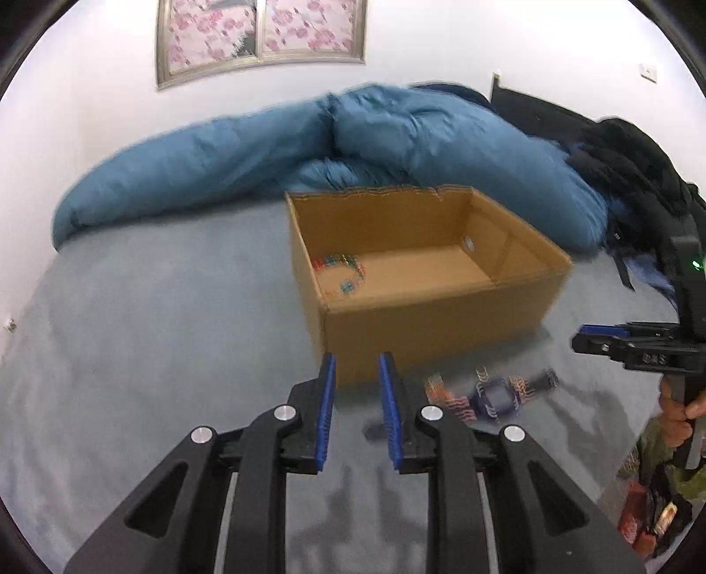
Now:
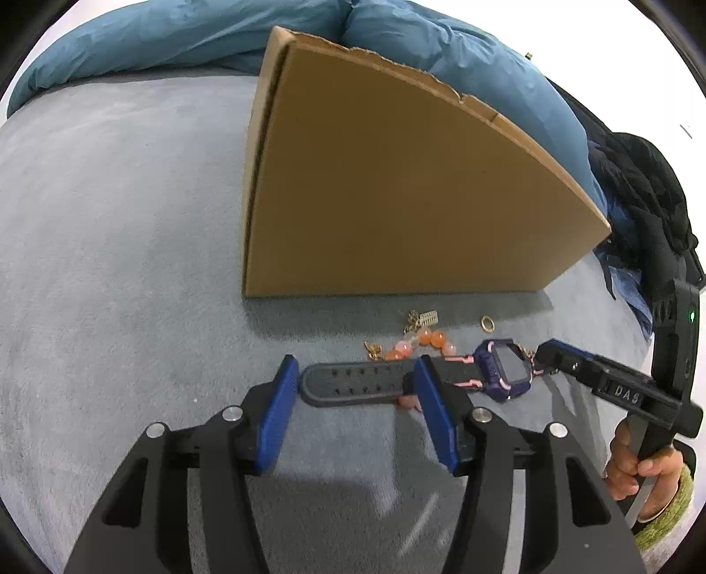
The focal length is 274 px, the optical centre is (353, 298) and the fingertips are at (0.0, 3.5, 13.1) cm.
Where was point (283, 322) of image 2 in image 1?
[350, 399]
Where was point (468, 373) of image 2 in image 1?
[465, 409]
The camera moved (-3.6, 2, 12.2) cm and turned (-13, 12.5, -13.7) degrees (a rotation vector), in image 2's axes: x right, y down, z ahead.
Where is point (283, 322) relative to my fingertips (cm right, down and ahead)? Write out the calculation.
Match in image 1: (350, 399)
Lens distortion: small
Without the rotation = (350, 399) rotated by (13, -12.5, 13.7) degrees = (275, 325)
Disparity in x = 275 − 283 = -8 px, too small to triangulate
Depth by eye ≈ 12.9 cm
Right of the camera = (x − centre x) × depth ÷ focal length = (283 − 353) × 12.9 ÷ 274 = -3.3 cm
Down from the camera = (y − centre y) × depth ÷ focal length = (322 − 298) × 12.9 ÷ 274 = 1.1 cm
Offset = (right, down, depth) − fingertips = (-3.3, 1.1, 12.9) − (0.0, 3.5, 13.1) = (-3.3, -2.4, -0.2) cm
If I closed now, would that point be between the fingertips? no
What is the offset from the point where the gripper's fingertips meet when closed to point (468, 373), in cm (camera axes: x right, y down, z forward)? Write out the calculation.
Match in image 1: (465, 409)
Lens distortion: large, but it has little effect on this depth
Without the rotation = (465, 409) rotated by (13, -12.5, 13.7) degrees = (377, 352)
Disparity in x = 377 − 468 = -91 px
Pixels from centre = 377 − 353 = 24 px
Depth = (focal length × move right − pixels from centre × move ahead) ÷ disparity = (274 × (-3.6) − 24 × 12.2) ÷ (-91) = (-986.4 − 292.8) ÷ (-91) = -1279.2 ÷ (-91) = 14.1 cm
Right of the camera ≈ 6.5 cm
Down from the camera ≈ 4.2 cm
Offset = (right, down, depth) − fingertips = (6.5, 4.2, 14.1) − (0.0, 3.5, 13.1) = (6.5, 0.7, 1.0) cm
If I closed now, would that point be between the fingertips? no
